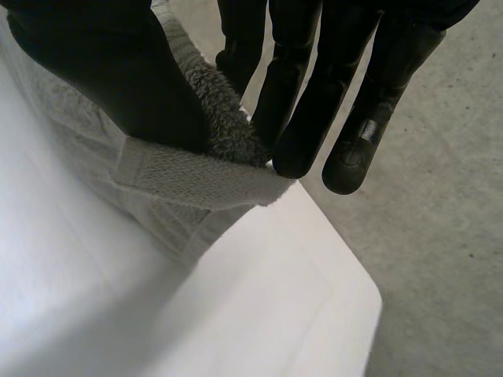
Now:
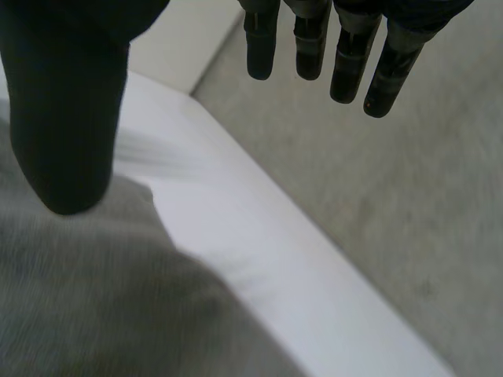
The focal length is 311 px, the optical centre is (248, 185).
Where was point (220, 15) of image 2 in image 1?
out of view
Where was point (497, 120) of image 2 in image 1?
out of view
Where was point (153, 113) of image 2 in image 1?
out of view
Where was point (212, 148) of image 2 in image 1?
out of view
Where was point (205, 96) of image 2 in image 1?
out of view
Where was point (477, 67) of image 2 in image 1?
out of view
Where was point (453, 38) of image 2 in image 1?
out of view
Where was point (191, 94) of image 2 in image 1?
out of view
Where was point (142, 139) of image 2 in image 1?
out of view
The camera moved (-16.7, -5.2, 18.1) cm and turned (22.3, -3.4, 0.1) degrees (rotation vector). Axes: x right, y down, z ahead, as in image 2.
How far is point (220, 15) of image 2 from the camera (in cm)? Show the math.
In image 1: out of view, so can't triangulate
Estimated depth ≈ 79.3 cm
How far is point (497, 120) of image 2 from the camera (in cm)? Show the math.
In image 1: out of view, so can't triangulate
Estimated depth ≈ 53.1 cm
